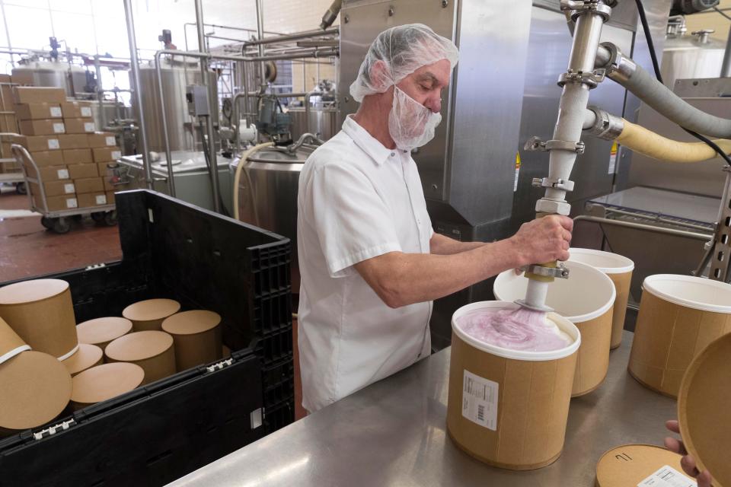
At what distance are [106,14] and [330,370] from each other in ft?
34.3

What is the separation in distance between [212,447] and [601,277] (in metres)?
0.96

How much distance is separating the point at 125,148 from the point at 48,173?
5.50ft

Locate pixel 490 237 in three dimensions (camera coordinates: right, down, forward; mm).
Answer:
(515, -23, 1869)

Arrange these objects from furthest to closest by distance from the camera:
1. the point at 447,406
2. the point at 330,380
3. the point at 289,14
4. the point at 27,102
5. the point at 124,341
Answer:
the point at 289,14
the point at 27,102
the point at 124,341
the point at 330,380
the point at 447,406

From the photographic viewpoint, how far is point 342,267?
874 mm

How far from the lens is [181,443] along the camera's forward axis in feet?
3.39

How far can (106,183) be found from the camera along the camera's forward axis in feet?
16.1

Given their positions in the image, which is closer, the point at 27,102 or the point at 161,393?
the point at 161,393

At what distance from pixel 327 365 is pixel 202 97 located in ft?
7.50

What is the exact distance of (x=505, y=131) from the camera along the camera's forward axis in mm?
1774

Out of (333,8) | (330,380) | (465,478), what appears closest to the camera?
(465,478)

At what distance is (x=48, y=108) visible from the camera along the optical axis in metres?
4.43

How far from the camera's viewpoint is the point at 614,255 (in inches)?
40.3

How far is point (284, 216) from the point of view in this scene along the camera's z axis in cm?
293

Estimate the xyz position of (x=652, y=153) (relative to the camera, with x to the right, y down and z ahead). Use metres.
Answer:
(0.65, -0.20, 1.03)

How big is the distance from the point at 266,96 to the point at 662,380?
3143mm

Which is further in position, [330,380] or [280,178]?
[280,178]

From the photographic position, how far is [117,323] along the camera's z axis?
63.2 inches

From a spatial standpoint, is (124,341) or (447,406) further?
(124,341)

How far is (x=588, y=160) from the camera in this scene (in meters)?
2.33

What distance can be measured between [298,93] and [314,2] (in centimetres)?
399

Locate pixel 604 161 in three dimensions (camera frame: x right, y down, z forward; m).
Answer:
(1.30, -0.45, 2.48)
